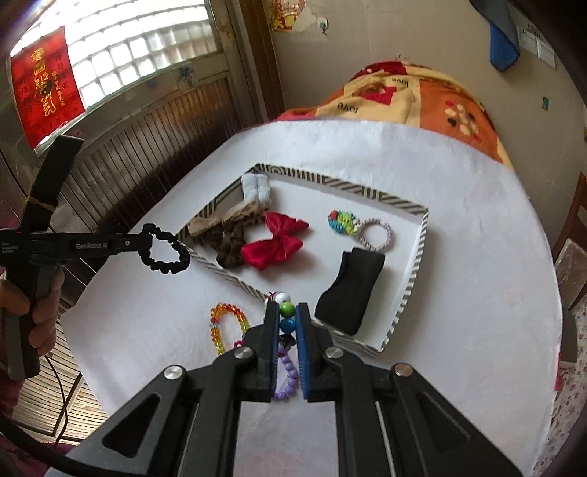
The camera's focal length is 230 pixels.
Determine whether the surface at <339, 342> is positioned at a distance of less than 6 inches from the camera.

no

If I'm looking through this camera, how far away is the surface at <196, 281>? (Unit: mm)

It's roughly 312 millimeters from the lens.

